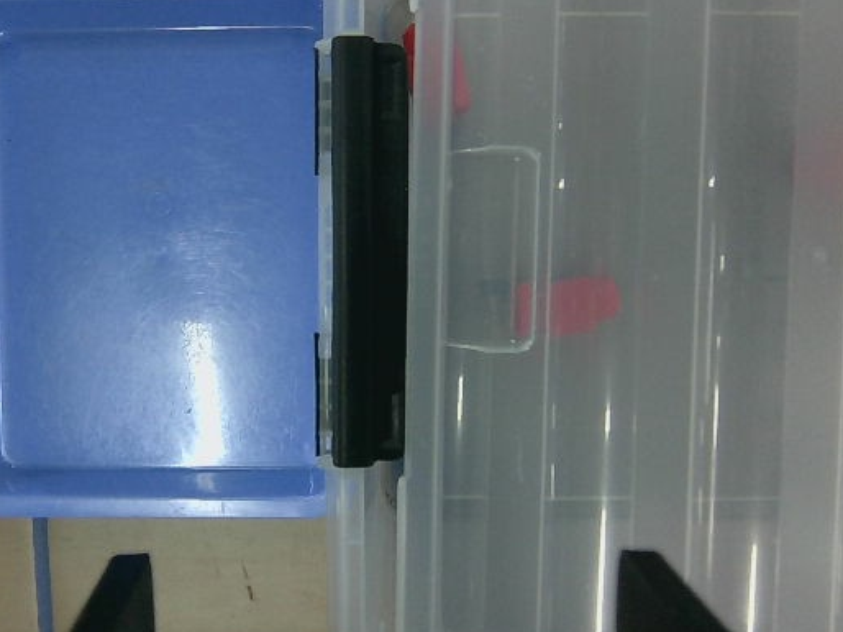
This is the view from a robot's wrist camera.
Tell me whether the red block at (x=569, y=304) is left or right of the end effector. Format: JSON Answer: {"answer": "right"}
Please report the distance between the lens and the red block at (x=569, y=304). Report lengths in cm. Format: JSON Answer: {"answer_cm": 32.6}
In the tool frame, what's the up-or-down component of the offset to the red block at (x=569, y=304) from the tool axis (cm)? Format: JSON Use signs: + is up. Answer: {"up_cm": 3.2}
